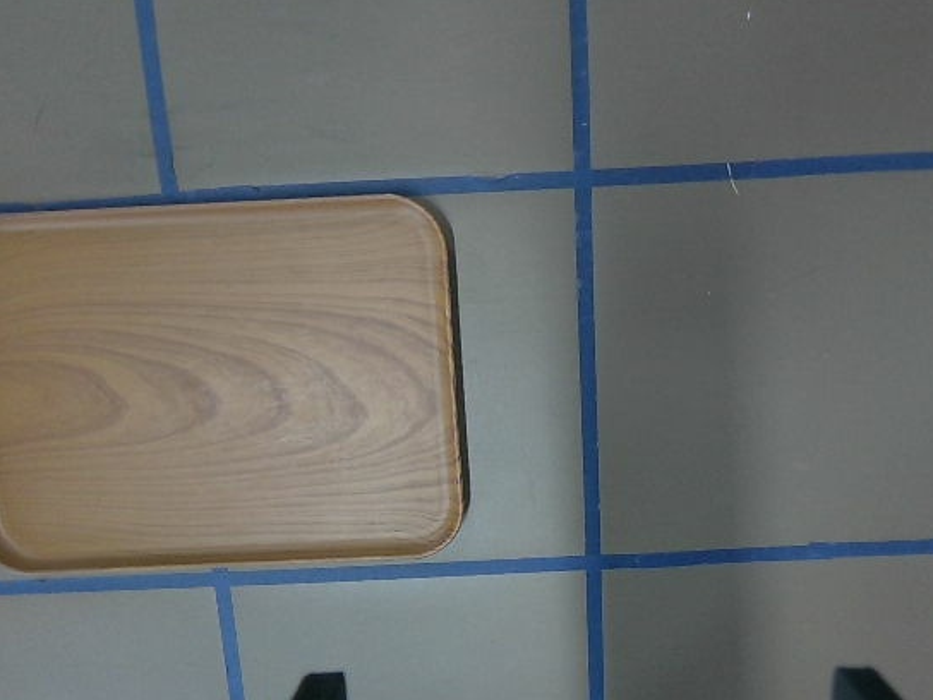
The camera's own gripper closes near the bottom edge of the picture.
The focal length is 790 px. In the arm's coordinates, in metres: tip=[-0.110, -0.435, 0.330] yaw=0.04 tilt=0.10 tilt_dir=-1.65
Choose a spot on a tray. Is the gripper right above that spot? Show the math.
Tray: pixel (211, 383)
Going straight down, the gripper lands at: (548, 388)
Gap right in the image ≈ -0.207 m
Gap up in the image ≈ 0.006 m
Image right, in the arm's axes = (cos(yaw), sin(yaw)) = (cos(0.04), sin(0.04)) = (0.999, 0.040)
Image up, in the arm's axes = (-sin(yaw), cos(yaw)) = (-0.040, 0.999)
Move = gap right × image right + gap up × image up = -0.207 × (0.999, 0.040) + 0.006 × (-0.040, 0.999) = (-0.207, -0.002) m
Target = tip + move = (-0.110, -0.435) + (-0.207, -0.002) = (-0.317, -0.437) m
Length of the move = √((-0.207)² + (-0.002)²) = 0.207 m
Lined up (within 0.02 m)? 0.207 ≥ 0.02, so no
